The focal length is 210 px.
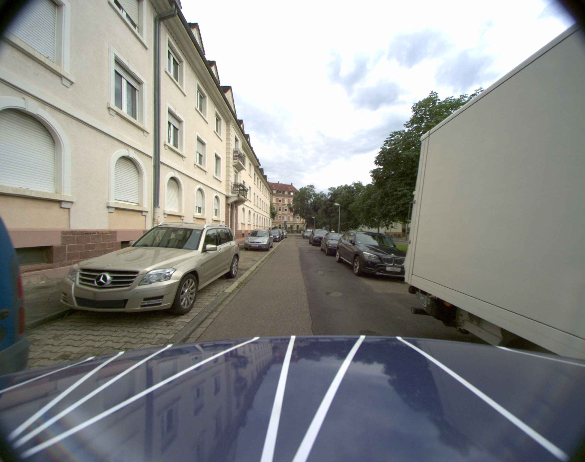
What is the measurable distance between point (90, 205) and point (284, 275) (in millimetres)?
6001

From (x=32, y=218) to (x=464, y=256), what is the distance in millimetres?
7806

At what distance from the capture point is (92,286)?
9.70 ft

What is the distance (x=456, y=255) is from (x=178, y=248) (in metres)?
5.75

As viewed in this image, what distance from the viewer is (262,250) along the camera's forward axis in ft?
50.1

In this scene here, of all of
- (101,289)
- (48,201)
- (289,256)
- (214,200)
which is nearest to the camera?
(101,289)

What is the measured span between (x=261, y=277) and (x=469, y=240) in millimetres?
6041

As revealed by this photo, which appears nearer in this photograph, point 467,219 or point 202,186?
point 467,219

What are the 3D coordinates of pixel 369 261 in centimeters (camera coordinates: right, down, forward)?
(232, 86, 631)

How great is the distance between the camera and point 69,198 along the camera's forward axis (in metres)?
5.18

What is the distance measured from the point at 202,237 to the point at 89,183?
3.91m

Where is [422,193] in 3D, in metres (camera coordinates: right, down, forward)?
(1.82, -0.56, 2.90)

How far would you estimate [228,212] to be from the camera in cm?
1741

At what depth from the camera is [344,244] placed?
883cm

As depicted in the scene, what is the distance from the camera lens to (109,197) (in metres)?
6.24

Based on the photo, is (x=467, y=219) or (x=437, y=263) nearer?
(x=467, y=219)

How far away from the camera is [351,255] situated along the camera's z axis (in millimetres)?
7482

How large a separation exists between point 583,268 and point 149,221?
10064mm

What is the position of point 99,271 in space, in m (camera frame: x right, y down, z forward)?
(-3.01, 0.60, 3.19)

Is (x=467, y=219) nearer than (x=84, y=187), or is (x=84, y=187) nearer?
(x=467, y=219)

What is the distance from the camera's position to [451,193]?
2.34m

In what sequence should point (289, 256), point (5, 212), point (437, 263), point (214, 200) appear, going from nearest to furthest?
point (437, 263) → point (5, 212) → point (289, 256) → point (214, 200)

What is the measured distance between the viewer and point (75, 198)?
17.4 feet
